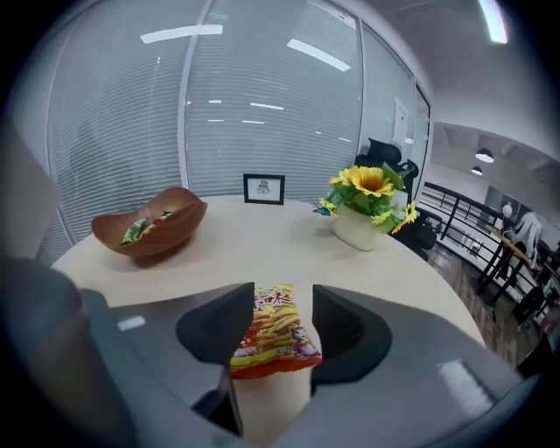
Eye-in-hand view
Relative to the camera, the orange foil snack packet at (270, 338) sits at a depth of 0.091 m.
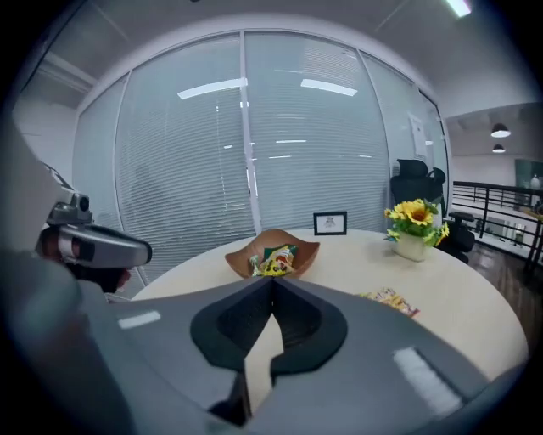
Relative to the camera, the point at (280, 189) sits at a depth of 0.751 m.
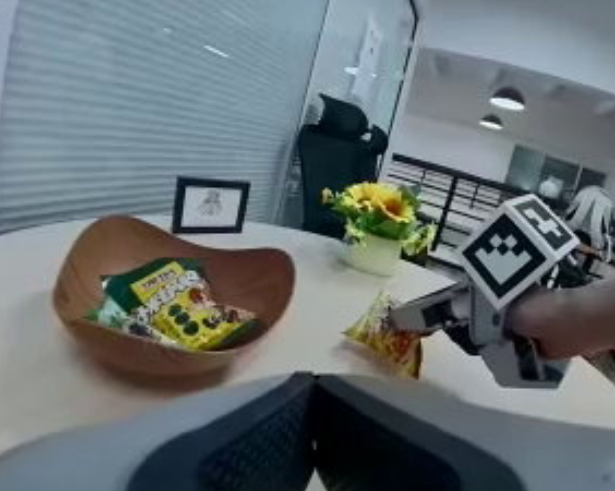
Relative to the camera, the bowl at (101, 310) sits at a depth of 0.274 m.
